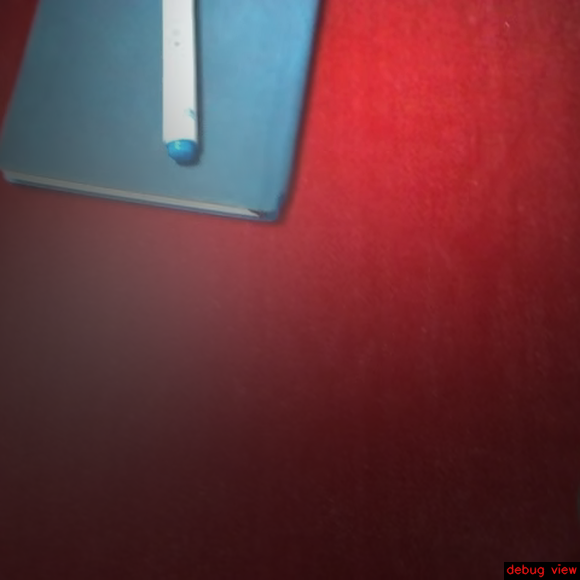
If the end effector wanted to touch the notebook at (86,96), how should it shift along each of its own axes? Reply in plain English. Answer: Roughly 88 mm to the left, 20 mm up and 299 mm forward.
